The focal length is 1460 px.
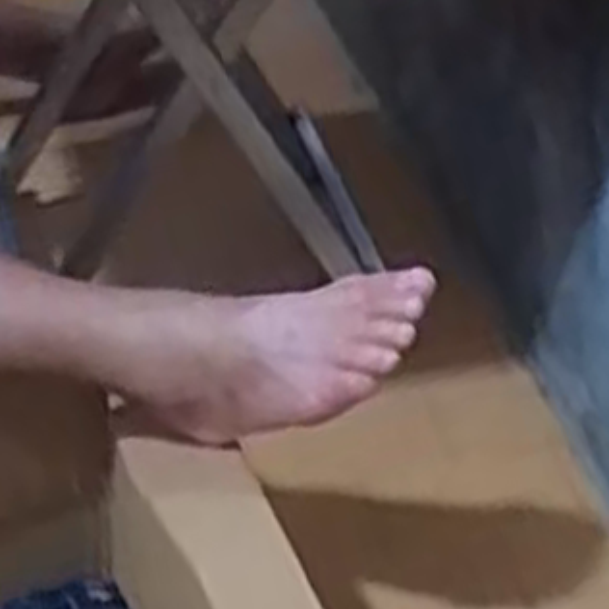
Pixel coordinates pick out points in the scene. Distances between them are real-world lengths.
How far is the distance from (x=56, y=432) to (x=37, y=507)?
6.2 centimetres

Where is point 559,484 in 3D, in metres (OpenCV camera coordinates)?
(0.216, 0.151, 1.248)

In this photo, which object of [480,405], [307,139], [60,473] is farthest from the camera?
[307,139]

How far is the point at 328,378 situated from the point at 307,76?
2.376ft

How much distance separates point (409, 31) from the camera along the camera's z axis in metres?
1.473

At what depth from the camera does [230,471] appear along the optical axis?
3.136ft

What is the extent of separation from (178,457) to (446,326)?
0.419 meters

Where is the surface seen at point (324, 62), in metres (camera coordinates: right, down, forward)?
(0.021, -0.253, 1.511)

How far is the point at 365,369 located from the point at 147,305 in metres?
0.152

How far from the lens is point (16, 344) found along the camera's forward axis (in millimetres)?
909

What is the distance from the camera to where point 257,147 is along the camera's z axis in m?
1.218

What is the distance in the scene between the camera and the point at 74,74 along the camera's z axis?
1395 millimetres

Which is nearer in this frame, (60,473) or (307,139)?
(60,473)

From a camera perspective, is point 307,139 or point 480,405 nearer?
point 480,405

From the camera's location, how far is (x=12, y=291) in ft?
2.964

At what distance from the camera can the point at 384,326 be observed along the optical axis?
86.4cm

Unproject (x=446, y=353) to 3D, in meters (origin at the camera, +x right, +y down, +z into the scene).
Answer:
(0.127, 0.043, 1.312)

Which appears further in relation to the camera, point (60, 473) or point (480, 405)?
point (480, 405)

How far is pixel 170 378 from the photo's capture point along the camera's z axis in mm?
909

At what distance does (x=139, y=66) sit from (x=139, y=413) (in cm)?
59.7

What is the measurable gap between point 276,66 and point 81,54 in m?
0.232

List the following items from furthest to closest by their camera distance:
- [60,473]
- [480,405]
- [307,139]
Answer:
[307,139] → [480,405] → [60,473]

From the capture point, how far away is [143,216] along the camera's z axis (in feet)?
4.215
